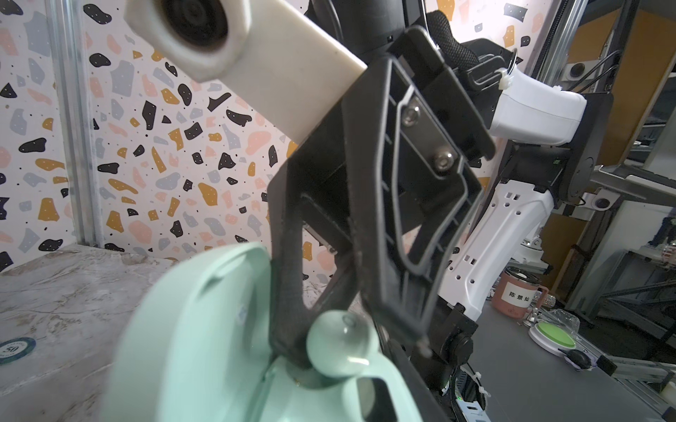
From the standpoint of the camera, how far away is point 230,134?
0.578m

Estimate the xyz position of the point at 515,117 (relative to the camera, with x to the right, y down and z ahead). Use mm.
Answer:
(194, -105, 252)

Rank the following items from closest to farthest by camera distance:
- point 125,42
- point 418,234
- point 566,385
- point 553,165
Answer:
point 418,234 → point 553,165 → point 566,385 → point 125,42

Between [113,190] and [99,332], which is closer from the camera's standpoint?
[99,332]

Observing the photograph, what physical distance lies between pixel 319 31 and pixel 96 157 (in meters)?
0.736

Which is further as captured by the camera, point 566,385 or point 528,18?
point 528,18

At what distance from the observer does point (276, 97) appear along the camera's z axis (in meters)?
0.106

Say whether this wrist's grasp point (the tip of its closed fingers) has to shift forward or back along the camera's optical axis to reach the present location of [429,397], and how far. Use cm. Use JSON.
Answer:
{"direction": "back", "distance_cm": 2.6}

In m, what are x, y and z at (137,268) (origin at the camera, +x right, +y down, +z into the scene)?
(-0.433, 0.095, 0.521)

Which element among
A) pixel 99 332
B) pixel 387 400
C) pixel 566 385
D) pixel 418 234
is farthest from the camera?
pixel 566 385

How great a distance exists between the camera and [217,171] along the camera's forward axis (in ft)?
1.966

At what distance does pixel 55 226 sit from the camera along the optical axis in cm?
53.2

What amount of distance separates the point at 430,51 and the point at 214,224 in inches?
25.67

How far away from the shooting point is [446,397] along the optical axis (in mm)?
371

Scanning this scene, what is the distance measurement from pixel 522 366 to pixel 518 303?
18.7cm

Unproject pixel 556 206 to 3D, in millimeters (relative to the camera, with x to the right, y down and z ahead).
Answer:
(317, -21, 335)

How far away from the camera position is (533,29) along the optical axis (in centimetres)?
54.4

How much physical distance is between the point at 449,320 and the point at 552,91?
292 millimetres

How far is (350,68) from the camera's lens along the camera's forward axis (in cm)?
9.7

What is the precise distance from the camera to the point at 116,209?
60.6 centimetres

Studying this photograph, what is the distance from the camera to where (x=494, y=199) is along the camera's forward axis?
0.358m

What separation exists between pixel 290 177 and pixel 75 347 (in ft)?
1.488

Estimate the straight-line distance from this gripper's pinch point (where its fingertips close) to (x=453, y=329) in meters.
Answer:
0.308

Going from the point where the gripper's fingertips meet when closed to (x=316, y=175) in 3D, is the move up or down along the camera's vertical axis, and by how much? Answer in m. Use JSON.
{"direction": "up", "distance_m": 0.073}

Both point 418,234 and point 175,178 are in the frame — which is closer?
point 418,234

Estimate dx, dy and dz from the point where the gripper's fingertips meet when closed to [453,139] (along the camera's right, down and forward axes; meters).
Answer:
(0.058, -0.088, 0.019)

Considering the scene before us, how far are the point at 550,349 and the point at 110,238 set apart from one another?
3.649ft
